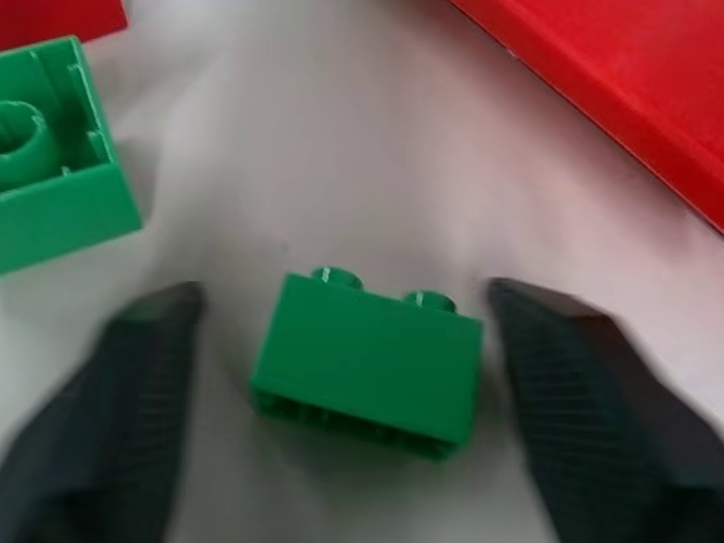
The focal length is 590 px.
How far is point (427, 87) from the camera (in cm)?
13.4
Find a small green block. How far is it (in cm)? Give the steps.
Location: (364, 365)
Edges: (267, 331), (477, 387)
Span in the image = sqrt((477 - 267)^2 + (387 - 331)^2) = 217 px
True span: about 3.2 cm
Distance = focal length * true span / span in the image = 590 * 3.2 / 217 = 8.7 cm
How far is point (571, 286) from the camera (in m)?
0.112
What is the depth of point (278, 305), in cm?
9.0
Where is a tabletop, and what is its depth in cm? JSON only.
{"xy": [301, 165], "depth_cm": 12.2}
